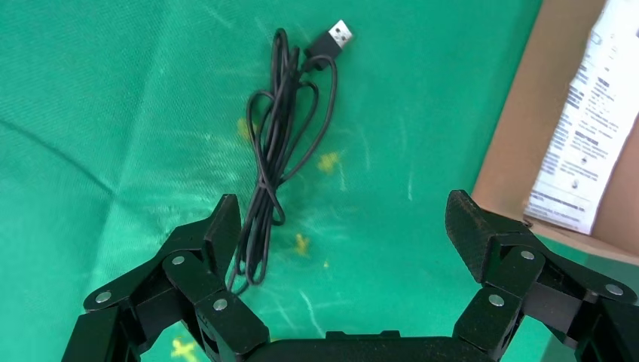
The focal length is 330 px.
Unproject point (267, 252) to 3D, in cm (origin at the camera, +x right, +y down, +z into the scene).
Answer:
(-3.3, 4.1, 20.2)

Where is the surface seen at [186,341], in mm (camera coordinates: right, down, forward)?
(-83, 96, 200)

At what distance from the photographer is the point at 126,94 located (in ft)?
0.53

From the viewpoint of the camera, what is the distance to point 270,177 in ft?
0.63

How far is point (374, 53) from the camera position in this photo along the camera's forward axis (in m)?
0.21

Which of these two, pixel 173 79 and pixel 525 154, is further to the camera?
pixel 525 154

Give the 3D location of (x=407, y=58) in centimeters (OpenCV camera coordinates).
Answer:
(5.7, -8.3, 21.7)

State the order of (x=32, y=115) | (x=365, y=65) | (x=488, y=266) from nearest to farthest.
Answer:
1. (x=488, y=266)
2. (x=32, y=115)
3. (x=365, y=65)

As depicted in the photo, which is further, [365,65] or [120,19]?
[365,65]

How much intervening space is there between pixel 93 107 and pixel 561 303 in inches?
8.01

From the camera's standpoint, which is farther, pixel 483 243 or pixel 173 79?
pixel 173 79

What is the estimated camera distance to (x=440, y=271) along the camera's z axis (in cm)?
26.8

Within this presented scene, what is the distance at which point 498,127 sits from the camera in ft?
0.84

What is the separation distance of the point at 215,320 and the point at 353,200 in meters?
0.15

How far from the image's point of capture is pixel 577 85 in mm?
284

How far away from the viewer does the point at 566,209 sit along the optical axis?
31.4 cm

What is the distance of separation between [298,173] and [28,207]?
0.448 feet

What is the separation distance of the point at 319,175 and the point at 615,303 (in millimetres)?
152

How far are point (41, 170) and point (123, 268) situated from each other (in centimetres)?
6.2

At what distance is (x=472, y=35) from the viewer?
232 mm

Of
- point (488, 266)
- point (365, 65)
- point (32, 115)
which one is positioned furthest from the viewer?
point (365, 65)

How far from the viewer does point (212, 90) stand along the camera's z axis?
176mm

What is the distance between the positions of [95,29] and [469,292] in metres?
0.32
